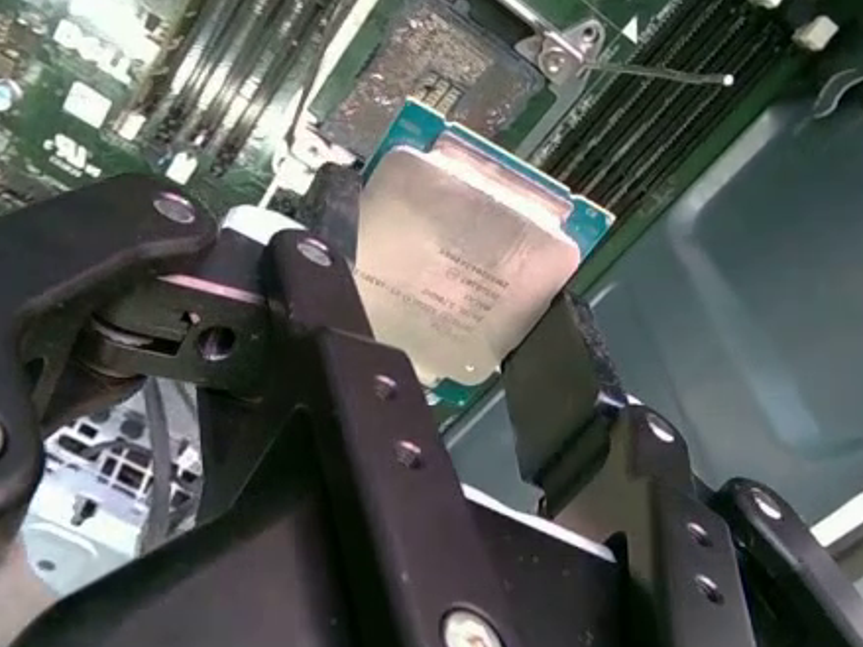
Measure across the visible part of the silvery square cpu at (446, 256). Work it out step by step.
Physical span ≈ 4.2 cm
Edge pixels: (358, 203), (542, 313)
Apparent span = sqrt((542 - 358)^2 + (313 - 203)^2) = 214 px
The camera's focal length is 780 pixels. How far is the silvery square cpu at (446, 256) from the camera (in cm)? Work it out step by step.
Depth = focal length * physical span / apparent span = 780 * 4.2 / 214 = 15.3 cm
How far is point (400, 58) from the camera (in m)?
0.250
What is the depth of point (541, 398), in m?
0.143
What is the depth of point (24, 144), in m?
0.273
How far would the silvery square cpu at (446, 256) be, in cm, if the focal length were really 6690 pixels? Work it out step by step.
Depth = focal length * physical span / apparent span = 6690 * 4.2 / 214 = 131.3 cm
